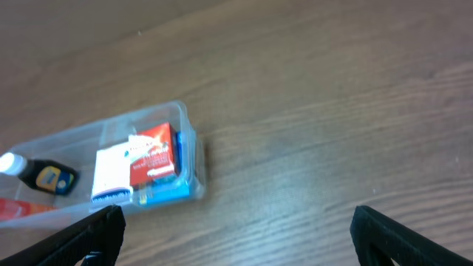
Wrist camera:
The distance from the fingertips to the red box at [153, 156] is 11 inches.
The remaining forward travel before the fingers are even with the white cap at [13, 162] is 9 inches.
I need to move sideways to line up with the white cap at [13, 162], and the move is 13 inches left.
From the hand's current position, the container at [69, 147] is to the left.
